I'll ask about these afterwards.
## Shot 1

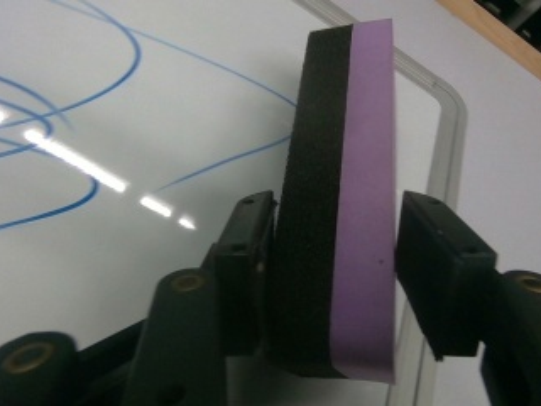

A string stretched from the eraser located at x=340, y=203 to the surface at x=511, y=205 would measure 160 millimetres.
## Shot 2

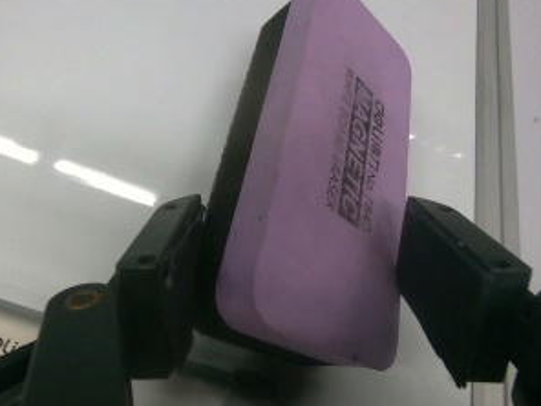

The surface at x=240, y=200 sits 84 millimetres from the camera.
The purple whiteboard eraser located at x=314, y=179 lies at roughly 87 millimetres from the camera.
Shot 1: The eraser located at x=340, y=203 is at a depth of 90 millimetres.
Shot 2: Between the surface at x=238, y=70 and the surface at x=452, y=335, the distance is 127 millimetres.
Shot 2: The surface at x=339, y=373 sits 121 millimetres from the camera.
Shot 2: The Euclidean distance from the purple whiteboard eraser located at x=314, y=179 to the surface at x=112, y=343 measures 52 millimetres.
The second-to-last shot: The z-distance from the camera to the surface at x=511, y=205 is 197 millimetres.
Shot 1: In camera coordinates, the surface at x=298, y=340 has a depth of 78 millimetres.
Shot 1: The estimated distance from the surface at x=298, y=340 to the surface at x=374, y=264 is 24 millimetres.
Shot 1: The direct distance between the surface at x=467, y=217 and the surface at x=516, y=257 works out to 35 millimetres.
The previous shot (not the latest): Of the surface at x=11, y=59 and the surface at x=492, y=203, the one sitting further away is the surface at x=492, y=203.
